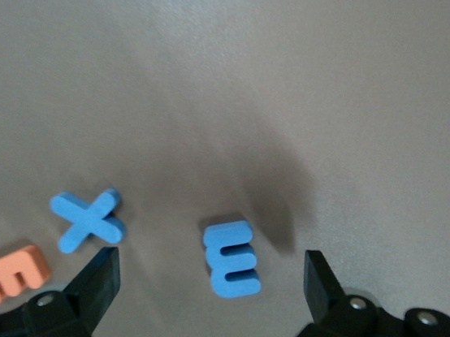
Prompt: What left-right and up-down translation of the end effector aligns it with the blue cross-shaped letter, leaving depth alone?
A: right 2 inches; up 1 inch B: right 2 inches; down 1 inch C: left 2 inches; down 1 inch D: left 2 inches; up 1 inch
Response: D

